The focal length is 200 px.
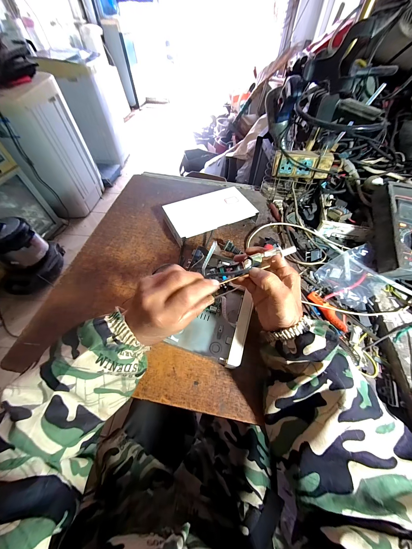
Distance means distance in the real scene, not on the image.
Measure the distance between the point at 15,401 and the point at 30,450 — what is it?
61mm

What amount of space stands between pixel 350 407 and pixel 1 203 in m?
2.059

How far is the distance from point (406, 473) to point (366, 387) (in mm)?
83

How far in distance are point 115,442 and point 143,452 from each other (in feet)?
0.312

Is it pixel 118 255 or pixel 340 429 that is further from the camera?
pixel 118 255

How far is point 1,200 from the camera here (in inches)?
54.45

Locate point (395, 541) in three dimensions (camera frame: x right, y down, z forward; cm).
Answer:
(18.3, 25.7, 19.1)

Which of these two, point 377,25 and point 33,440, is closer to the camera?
point 33,440

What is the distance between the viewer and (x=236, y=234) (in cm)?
52.0

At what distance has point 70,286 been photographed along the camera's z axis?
42.0cm

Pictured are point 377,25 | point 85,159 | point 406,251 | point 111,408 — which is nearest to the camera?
point 111,408

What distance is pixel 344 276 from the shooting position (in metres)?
0.434

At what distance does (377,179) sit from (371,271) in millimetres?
245

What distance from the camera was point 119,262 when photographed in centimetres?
45.9

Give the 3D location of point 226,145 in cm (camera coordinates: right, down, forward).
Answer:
(21.0, -129.5, 198.6)

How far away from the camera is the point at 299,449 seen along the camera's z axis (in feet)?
0.818

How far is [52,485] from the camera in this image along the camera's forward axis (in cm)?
22.7

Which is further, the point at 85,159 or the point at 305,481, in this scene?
the point at 85,159

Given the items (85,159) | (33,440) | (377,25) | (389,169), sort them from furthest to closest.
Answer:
(85,159) > (389,169) > (377,25) > (33,440)

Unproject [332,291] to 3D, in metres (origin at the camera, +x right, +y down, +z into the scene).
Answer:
(0.265, 0.036, 0.413)

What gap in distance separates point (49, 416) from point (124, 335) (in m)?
0.133

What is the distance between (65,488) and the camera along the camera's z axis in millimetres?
235

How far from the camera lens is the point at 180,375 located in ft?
1.095
